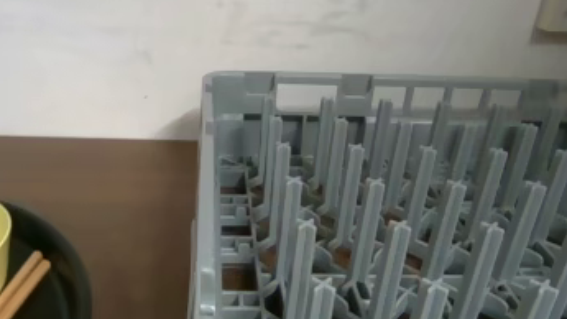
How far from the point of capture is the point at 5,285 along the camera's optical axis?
0.346m

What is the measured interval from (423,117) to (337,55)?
0.137 m

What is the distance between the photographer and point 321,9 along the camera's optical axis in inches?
24.15

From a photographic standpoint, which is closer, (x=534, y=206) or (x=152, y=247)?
(x=534, y=206)

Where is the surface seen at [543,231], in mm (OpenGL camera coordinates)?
(207, -58, -446)

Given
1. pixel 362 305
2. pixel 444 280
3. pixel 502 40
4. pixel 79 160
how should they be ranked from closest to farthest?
pixel 362 305
pixel 444 280
pixel 79 160
pixel 502 40

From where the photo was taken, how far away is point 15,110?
1.967 feet

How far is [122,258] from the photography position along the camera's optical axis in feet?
1.292

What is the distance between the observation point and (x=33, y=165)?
524 millimetres

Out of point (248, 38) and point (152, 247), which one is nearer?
point (152, 247)

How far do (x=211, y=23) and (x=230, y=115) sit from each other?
134 mm

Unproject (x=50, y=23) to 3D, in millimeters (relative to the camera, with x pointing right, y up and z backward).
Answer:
(-253, 147, -566)

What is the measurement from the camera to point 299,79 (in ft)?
1.788

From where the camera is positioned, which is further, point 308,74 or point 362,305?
point 308,74

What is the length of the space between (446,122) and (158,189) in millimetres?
285

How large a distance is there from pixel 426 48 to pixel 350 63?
0.295 ft

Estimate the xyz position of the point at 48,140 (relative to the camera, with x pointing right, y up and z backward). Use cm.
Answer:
(-26.5, 2.2, -58.0)

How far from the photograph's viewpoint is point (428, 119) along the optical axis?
21.93 inches

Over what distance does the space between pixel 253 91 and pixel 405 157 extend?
0.158 meters

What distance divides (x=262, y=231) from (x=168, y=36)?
0.905 ft

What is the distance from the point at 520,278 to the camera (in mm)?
391

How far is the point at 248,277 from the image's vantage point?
1.241ft

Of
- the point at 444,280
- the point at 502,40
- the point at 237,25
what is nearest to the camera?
the point at 444,280
